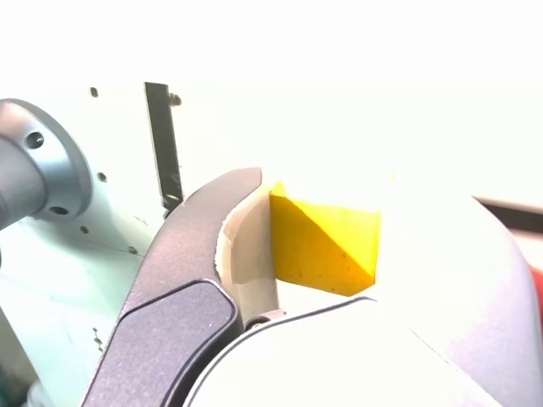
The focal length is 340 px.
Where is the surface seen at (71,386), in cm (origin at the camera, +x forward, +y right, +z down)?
(50.0, -29.5, 27.0)

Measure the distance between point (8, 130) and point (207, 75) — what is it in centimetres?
16.4

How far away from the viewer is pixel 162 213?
0.877ft

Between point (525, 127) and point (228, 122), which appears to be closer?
point (525, 127)

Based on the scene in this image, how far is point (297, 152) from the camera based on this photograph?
8.12 inches

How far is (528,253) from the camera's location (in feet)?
0.626

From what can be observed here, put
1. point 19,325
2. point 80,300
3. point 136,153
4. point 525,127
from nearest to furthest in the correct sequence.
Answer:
point 525,127 < point 136,153 < point 80,300 < point 19,325

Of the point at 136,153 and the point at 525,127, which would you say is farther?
the point at 136,153

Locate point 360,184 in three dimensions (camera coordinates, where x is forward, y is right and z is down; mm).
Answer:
(203, 53, -11)

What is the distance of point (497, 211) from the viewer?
185 mm

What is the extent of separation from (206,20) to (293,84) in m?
0.059

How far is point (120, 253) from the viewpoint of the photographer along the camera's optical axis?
309 millimetres

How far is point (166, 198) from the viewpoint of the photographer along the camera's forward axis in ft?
0.846

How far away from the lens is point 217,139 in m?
0.220

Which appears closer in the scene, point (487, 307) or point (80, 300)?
point (487, 307)

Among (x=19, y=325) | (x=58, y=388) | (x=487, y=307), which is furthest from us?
(x=58, y=388)

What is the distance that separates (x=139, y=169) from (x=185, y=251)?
0.633ft

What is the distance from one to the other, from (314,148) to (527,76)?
0.105 meters

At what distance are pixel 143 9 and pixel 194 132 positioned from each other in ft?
0.244

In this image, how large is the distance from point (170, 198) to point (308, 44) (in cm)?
14.7

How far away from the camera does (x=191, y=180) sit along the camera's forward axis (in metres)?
0.242

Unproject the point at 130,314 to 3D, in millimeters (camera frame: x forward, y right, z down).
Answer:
(69, -28, 22)

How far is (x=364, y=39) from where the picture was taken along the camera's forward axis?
0.546ft
